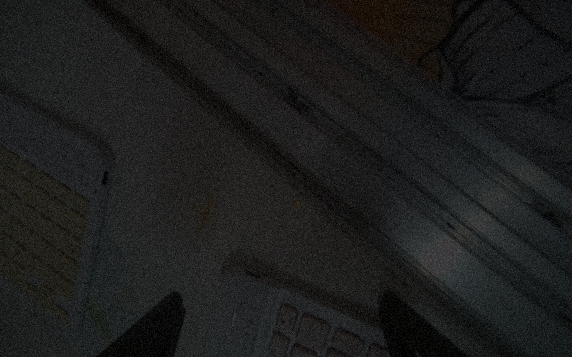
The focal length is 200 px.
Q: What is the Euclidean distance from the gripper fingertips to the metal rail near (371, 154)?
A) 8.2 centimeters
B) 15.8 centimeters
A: A)
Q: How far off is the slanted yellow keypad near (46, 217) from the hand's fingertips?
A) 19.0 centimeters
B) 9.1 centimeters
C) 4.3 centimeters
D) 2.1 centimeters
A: A)
